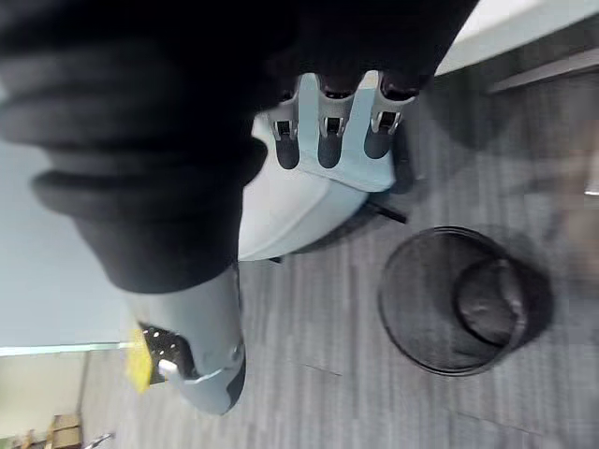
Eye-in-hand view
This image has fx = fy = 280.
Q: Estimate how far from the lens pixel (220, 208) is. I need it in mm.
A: Approximately 63 mm.
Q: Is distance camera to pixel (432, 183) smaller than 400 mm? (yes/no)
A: No.
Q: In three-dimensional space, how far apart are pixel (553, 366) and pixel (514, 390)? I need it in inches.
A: Approximately 3.3 in.
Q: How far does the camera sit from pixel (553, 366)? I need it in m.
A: Approximately 0.500 m.
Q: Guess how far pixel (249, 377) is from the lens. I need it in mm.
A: Approximately 1166 mm.
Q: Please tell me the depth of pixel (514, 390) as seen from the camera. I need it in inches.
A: Approximately 21.0 in.
